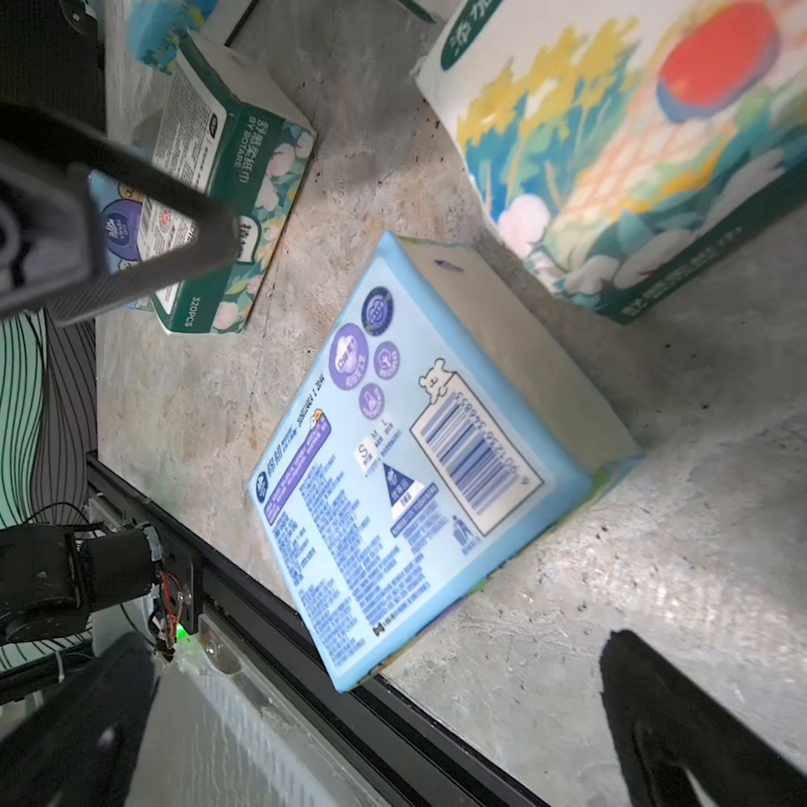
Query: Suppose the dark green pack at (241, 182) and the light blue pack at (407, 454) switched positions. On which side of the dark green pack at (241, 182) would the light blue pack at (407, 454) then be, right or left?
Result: left
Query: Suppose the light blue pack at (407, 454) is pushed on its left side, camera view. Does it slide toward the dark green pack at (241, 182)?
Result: no
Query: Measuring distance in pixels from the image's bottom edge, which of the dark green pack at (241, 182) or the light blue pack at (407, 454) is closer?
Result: the light blue pack
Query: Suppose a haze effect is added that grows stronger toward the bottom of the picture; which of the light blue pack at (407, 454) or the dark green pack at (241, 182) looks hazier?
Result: the light blue pack
